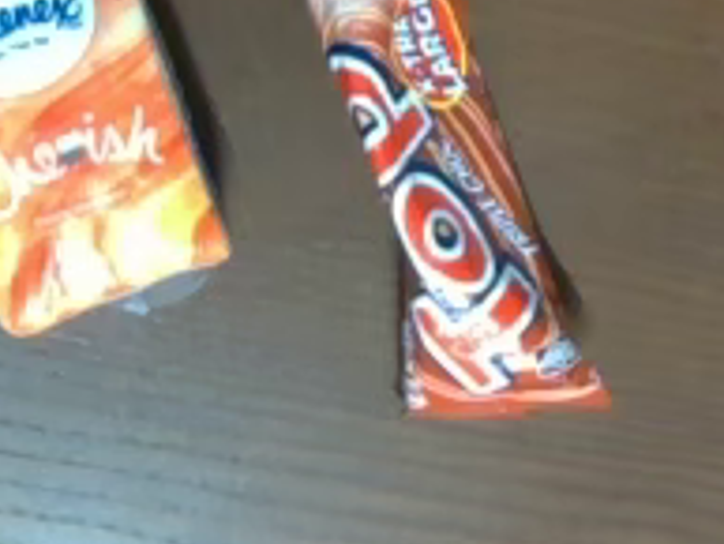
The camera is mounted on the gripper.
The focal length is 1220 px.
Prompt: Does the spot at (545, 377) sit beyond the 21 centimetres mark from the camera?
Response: Yes

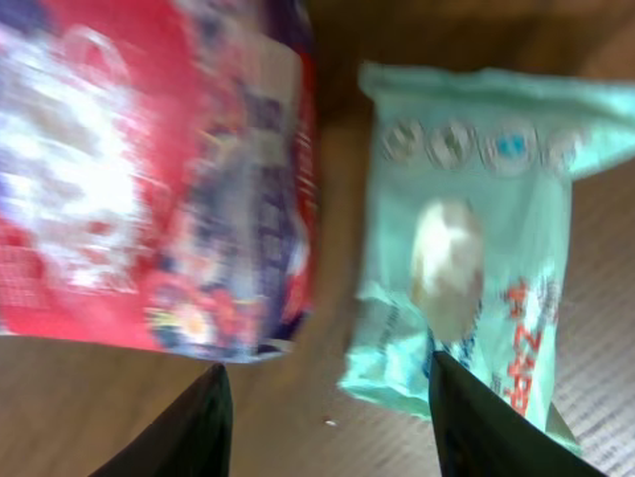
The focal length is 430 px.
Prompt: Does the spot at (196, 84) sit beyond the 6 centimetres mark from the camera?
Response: Yes

